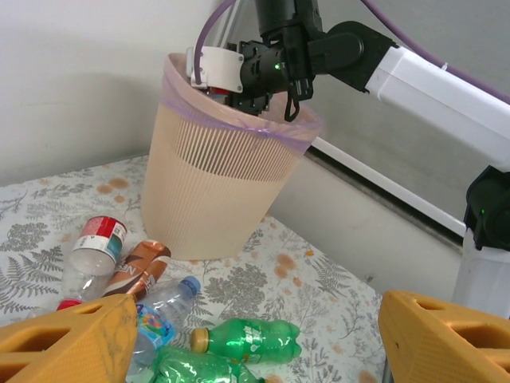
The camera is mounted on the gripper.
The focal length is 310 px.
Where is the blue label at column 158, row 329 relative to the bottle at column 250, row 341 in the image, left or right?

Left.

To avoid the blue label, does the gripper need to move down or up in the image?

Up.

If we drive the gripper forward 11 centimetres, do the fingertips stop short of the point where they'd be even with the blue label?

Yes.

